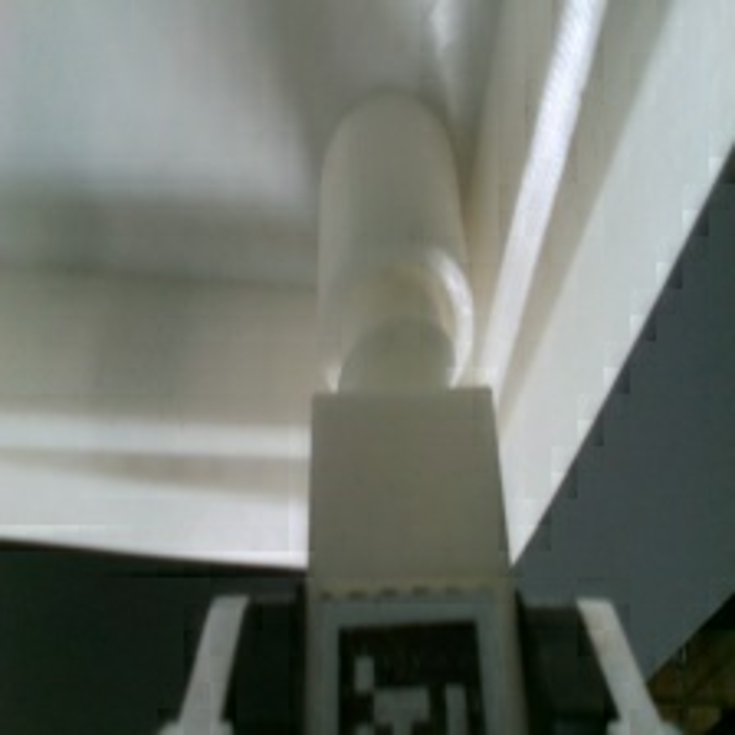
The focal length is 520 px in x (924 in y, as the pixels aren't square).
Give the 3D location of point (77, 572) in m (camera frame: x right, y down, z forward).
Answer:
(-0.118, 0.047, 0.208)

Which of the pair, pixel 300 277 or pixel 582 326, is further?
pixel 300 277

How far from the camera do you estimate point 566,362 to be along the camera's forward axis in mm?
117

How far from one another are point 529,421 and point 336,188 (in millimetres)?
56

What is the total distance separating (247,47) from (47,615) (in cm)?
18.8

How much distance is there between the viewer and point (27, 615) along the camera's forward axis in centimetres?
22.2

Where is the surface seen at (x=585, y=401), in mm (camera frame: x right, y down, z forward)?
(50, 5, 123)

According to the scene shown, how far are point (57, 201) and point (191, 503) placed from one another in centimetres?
5.2

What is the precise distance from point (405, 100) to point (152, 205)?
0.204 ft

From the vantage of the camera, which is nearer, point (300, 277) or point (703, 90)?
point (703, 90)

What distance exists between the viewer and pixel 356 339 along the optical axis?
90mm

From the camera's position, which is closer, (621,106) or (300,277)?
(621,106)

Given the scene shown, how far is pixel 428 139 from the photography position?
4.46 inches

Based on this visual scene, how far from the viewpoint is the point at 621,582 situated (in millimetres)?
231

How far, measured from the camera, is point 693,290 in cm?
15.1

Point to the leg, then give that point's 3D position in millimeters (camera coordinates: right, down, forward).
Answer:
(408, 461), at (5, 8, 78)

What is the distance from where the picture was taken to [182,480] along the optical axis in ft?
0.423

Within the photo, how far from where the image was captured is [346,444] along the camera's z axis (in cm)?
7.8
